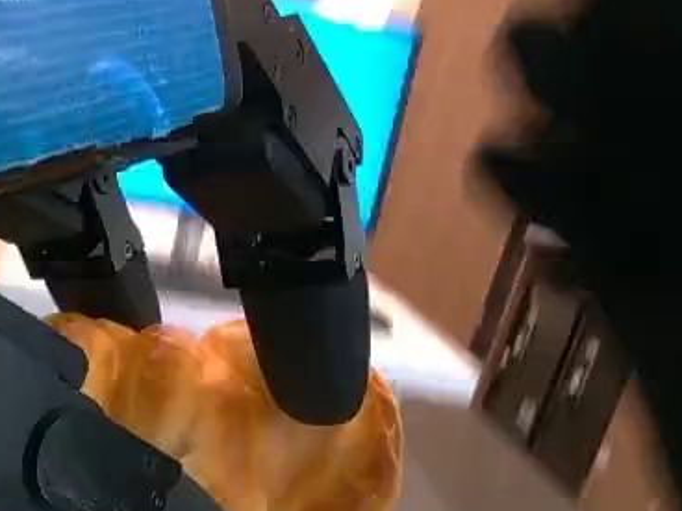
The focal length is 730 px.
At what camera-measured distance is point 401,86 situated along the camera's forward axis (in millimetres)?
1378

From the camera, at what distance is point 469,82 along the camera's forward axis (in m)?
3.30

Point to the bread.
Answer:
[265, 467]

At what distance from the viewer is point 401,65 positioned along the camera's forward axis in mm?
1381

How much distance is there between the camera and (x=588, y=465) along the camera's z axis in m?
2.71

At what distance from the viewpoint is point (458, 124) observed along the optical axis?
3.29m
